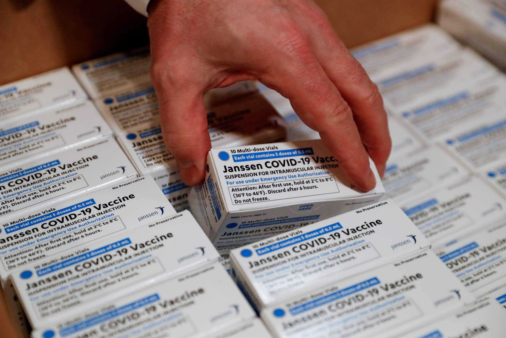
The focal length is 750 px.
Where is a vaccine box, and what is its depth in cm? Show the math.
Pixel: (111, 268)
Edge pixels: (20, 298), (205, 236)
Size in the image = √((205 - 20)² + (298 - 236)²) = 195 px
True size ≈ 8.9 cm
Depth = focal length · true size / size in the image = 750 · 8.9 / 195 = 34.2 cm
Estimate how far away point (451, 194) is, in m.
0.44
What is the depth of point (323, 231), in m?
0.36
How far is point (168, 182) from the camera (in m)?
0.41
